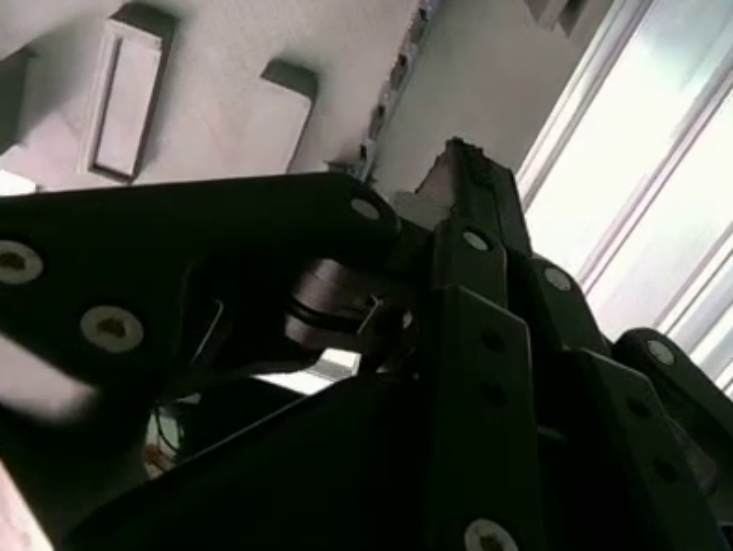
Between pixel (438, 45) and pixel (36, 183), the lens is nearest to pixel (438, 45).
The vector from pixel (605, 159) to pixel (0, 522) has a length of 22.0 cm.
The estimated depth of pixel (605, 159) from the camera is 24.9 cm.
From the viewpoint of this photo, pixel (80, 471) is 7.5 cm away.
The range from the camera to pixel (547, 438) is 9.6 cm.
The distance from the camera to pixel (691, 155) minus the distance to pixel (0, 522) comes out to 17.0 cm.
